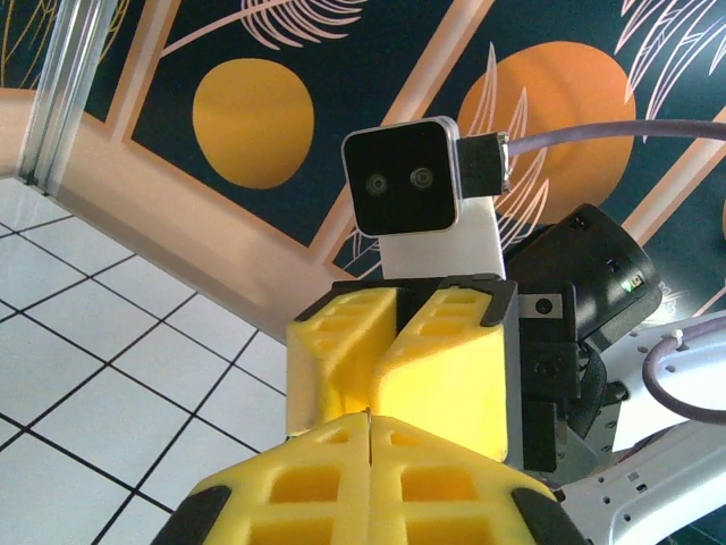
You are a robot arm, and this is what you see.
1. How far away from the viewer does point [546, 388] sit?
Roughly 16.0 cm from the viewpoint.
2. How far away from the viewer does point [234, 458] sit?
Roughly 44.2 cm from the viewpoint.
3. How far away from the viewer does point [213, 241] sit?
Roughly 69.7 cm from the viewpoint.
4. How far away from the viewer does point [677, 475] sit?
Roughly 34.4 cm from the viewpoint.
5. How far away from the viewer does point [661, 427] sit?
Roughly 28.2 cm from the viewpoint.
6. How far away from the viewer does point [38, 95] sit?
Roughly 61.6 cm from the viewpoint.
